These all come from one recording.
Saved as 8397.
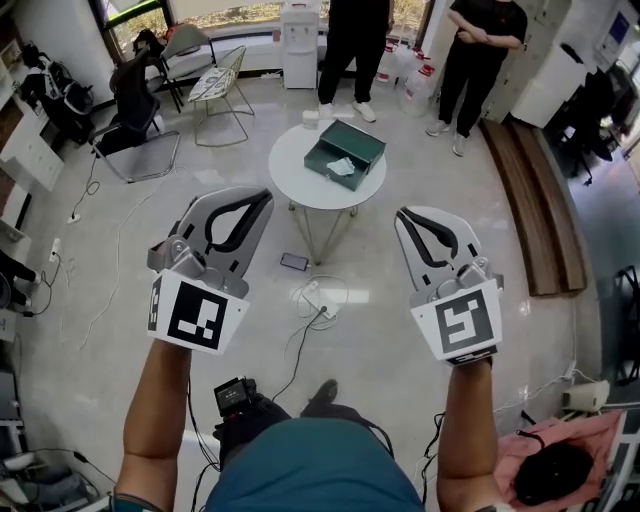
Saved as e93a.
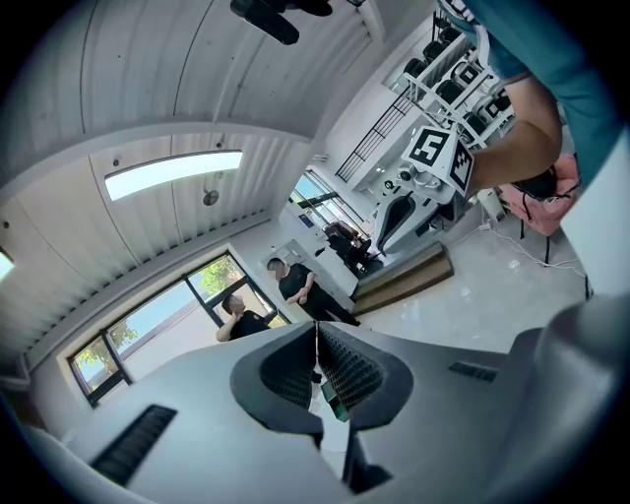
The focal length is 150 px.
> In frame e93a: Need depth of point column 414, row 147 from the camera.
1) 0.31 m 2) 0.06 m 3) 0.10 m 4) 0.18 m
4
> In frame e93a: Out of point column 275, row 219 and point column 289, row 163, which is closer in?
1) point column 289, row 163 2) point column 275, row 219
1
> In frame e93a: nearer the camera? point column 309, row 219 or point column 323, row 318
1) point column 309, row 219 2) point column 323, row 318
2
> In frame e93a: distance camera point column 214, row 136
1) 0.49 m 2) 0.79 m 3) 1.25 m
3
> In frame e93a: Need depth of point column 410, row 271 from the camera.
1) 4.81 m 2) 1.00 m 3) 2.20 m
3
